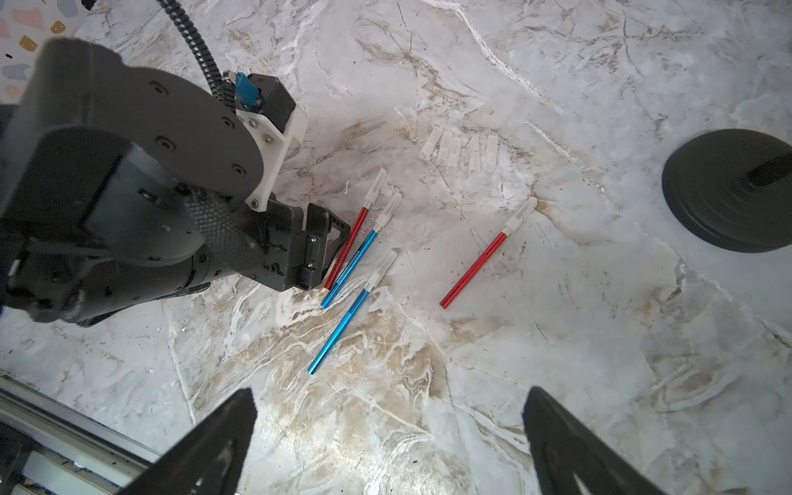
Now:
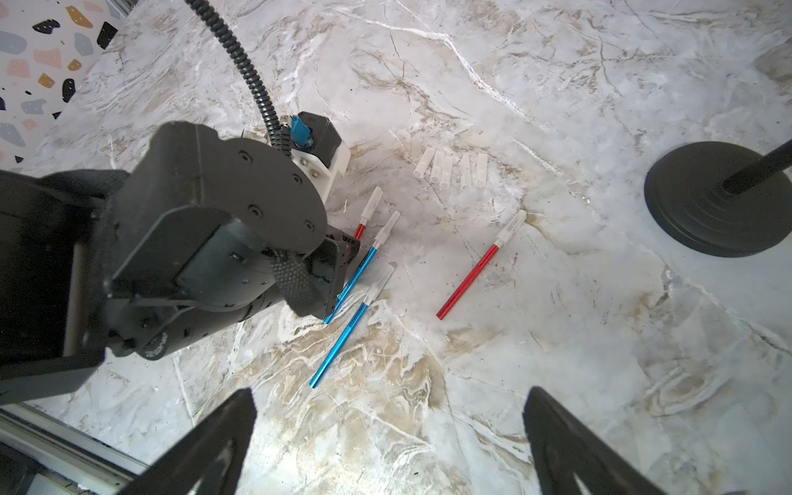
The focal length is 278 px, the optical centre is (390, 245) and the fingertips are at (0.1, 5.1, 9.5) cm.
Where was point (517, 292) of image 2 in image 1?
[523, 282]
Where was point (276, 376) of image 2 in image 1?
[273, 361]
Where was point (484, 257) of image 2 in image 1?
[491, 245]
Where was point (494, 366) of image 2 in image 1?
[498, 357]
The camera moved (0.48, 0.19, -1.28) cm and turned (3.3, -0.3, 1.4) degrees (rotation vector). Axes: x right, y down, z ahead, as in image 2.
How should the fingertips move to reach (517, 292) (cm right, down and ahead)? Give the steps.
In image 1: (523, 282)
Lens distortion: small, but non-square pixels can throw off triangulation
Depth ≈ 28.3 cm
Right of the camera ≈ 12.9 cm
Down from the camera ≈ 4.4 cm
Offset = (right, down, depth) − fingertips = (12.9, 4.4, 28.3) − (0.1, 5.1, 9.5) = (12.8, -0.7, 18.8) cm
Between the fingers? no
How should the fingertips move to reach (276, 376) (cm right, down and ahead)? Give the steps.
In image 1: (273, 361)
Lens distortion: small
With the camera's turn undone = (273, 361) rotated by (-3.3, 0.3, -1.4) degrees = (275, 383)
Shift in y = 383 − 376 = 7 px, too small to triangulate
Depth ≈ 29.7 cm
Right of the camera ≈ -12.2 cm
Down from the camera ≈ 13.0 cm
Offset = (right, down, depth) − fingertips = (-12.2, 13.0, 29.7) − (0.1, 5.1, 9.5) = (-12.3, 7.9, 20.2) cm
Between the fingers? no
